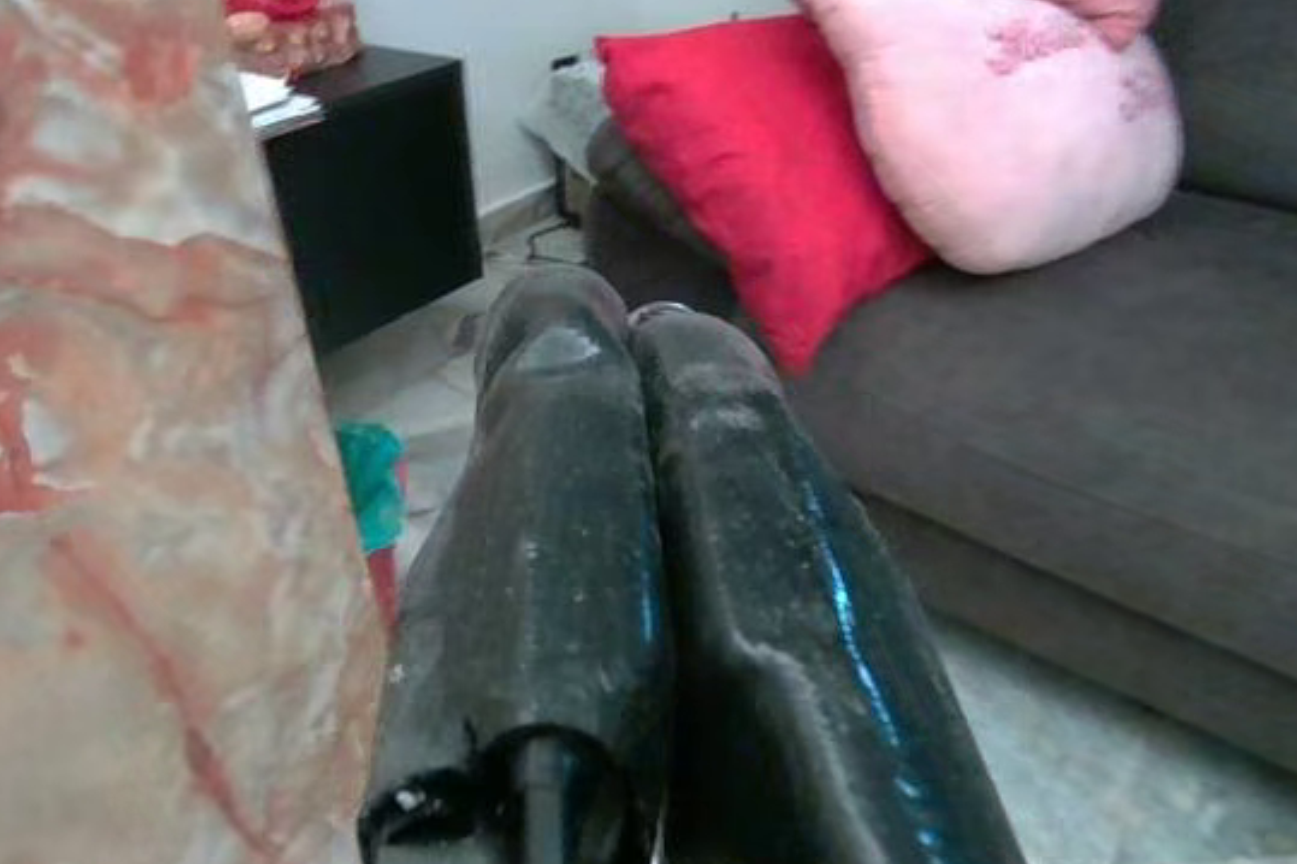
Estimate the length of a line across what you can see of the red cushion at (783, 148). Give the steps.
Physical size ≈ 18.5 cm
Endpoints: (686, 213), (848, 105)
Size in the image = √((848 − 686)² + (213 − 105)²) = 195 px
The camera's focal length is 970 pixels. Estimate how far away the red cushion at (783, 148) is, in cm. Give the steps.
Depth = focal length × physical size / size in the image = 970 × 18.5 / 195 = 92.0 cm
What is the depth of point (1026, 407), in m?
0.822
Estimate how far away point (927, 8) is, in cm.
84.2
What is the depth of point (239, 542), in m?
0.575
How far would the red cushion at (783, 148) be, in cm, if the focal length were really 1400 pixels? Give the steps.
Depth = focal length × physical size / size in the image = 1400 × 18.5 / 195 = 132.8 cm
